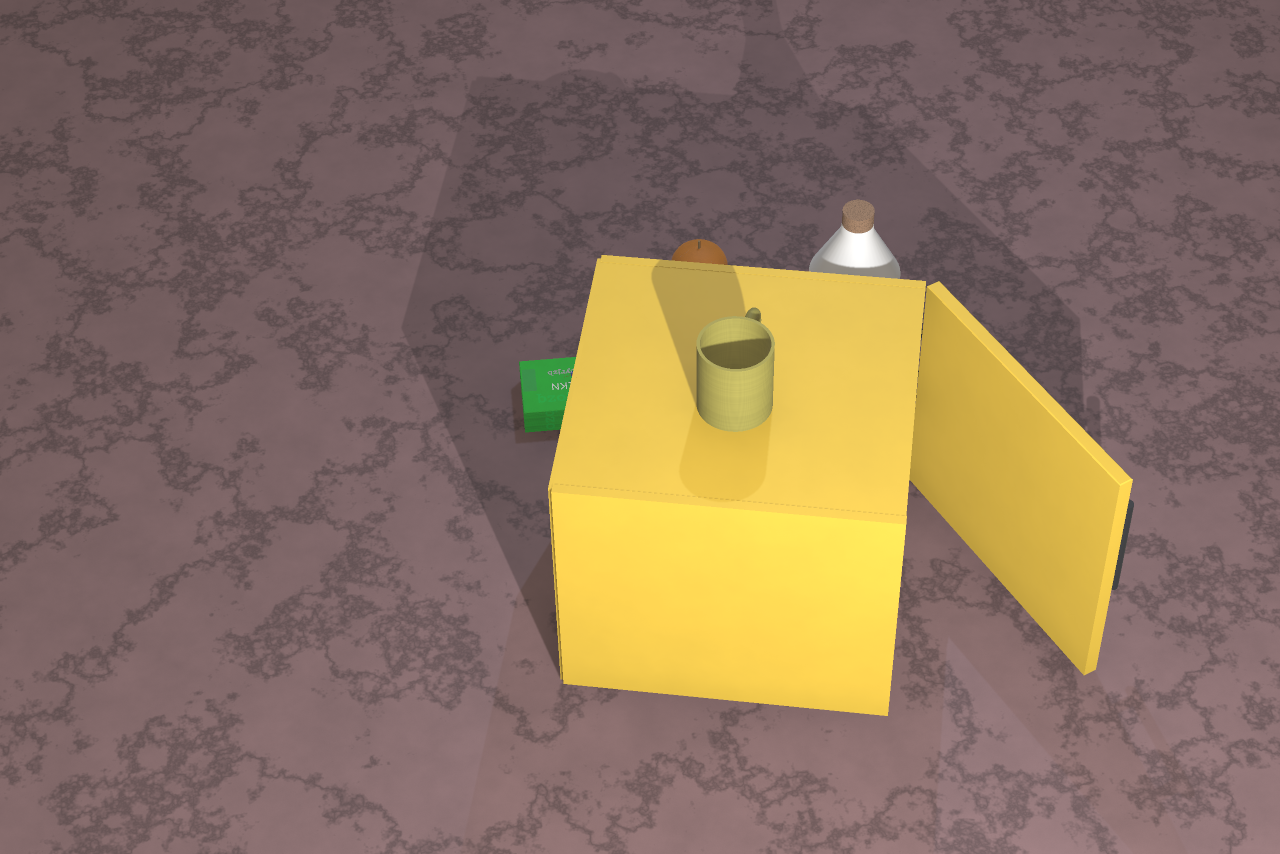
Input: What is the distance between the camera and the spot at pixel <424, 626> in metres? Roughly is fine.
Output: 2.4 metres
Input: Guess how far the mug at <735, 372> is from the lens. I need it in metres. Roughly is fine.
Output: 2.1 metres
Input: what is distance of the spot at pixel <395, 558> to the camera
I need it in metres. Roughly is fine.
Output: 2.4 metres
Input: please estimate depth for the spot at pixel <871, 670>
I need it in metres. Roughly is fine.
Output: 2.3 metres
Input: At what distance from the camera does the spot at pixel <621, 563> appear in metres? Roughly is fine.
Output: 2.2 metres
